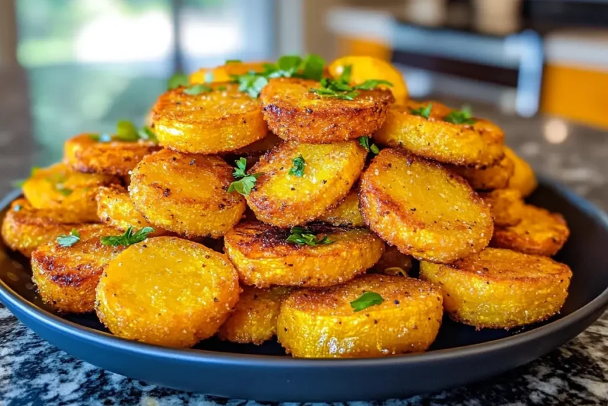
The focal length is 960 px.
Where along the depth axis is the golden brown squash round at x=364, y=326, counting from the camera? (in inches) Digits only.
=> 11.3
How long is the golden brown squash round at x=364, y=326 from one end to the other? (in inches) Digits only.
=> 2.0
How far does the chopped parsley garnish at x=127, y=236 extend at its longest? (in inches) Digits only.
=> 0.7
